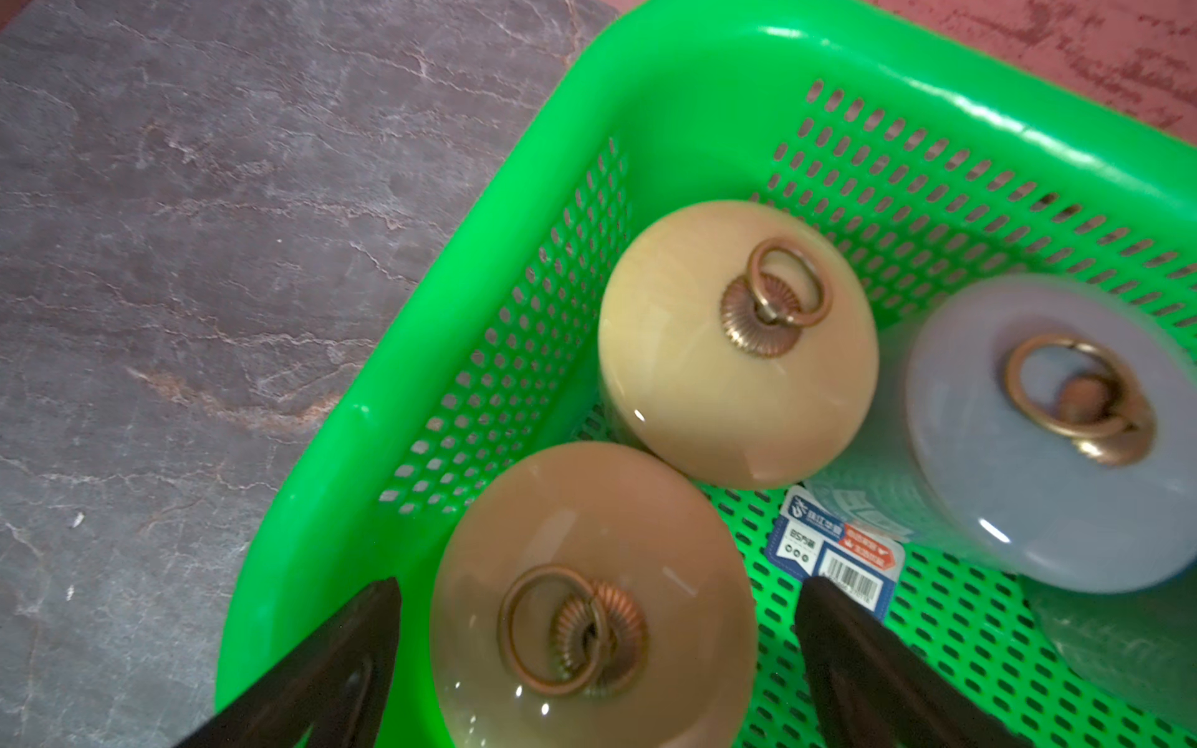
Input: Estimate the tan-lidded tea canister at <737, 333>'s real width, not how big it looks in the image. (Unit: m) Roughly is fine. Tell me briefly.
Output: The tan-lidded tea canister at <737, 333> is approximately 0.08 m in width.
Input: What's the camera's distance to the tan-lidded tea canister at <737, 333>, in m? Roughly is fine. Tell me briefly.
Output: The tan-lidded tea canister at <737, 333> is at a depth of 0.11 m.
